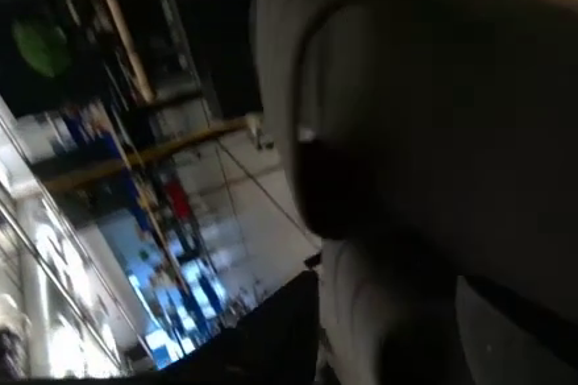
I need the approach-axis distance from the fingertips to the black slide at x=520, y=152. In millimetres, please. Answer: 11
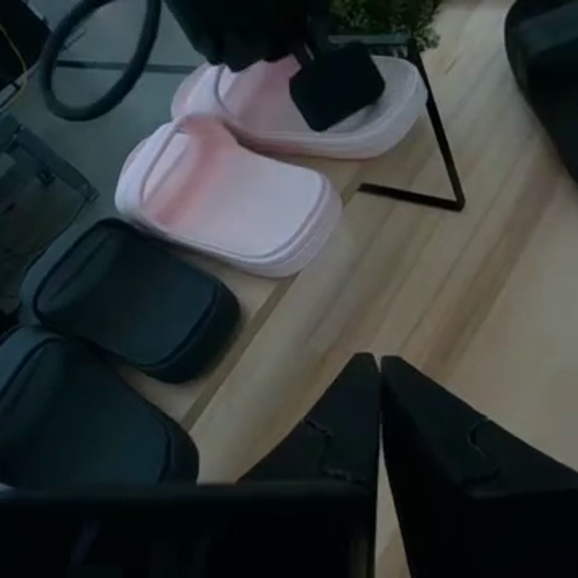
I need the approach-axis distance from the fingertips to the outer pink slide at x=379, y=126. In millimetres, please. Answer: 273
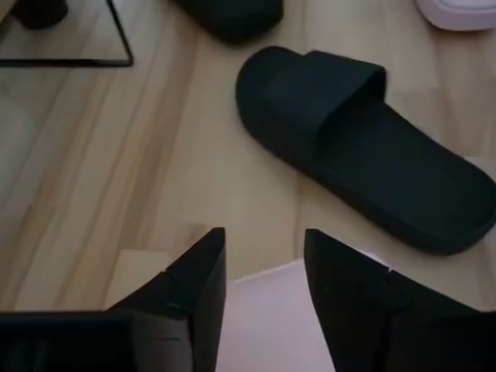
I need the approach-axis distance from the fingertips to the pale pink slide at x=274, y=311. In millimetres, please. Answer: 83
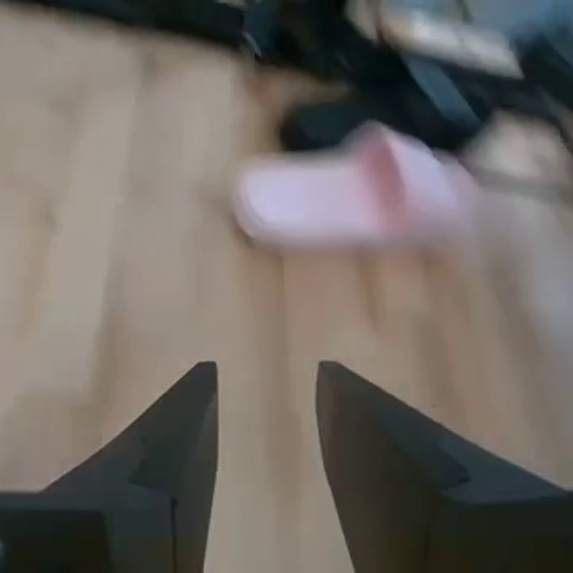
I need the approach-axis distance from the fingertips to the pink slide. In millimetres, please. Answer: 350
